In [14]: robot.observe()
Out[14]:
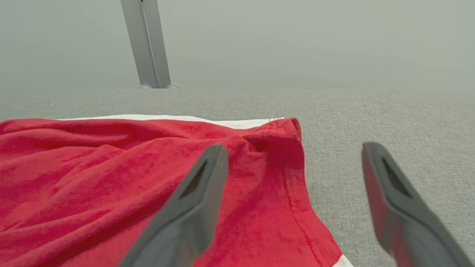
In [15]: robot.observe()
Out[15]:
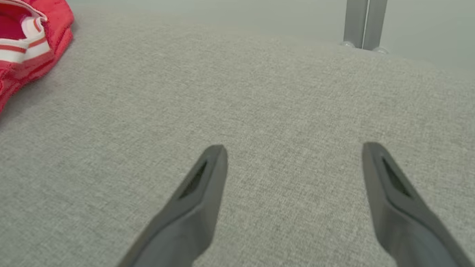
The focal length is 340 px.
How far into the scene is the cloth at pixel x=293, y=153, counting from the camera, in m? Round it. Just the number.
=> 0.20
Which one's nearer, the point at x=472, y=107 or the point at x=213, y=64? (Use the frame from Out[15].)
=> point at x=472, y=107
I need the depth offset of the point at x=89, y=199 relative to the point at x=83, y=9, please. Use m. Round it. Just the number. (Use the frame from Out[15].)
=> -0.29
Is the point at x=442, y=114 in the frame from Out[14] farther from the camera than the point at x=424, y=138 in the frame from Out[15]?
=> Yes
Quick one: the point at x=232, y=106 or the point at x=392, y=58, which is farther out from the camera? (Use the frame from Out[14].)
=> point at x=392, y=58
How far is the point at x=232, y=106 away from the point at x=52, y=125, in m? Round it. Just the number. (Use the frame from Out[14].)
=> 0.19
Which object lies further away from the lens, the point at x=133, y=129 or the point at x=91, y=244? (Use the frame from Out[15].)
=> point at x=133, y=129
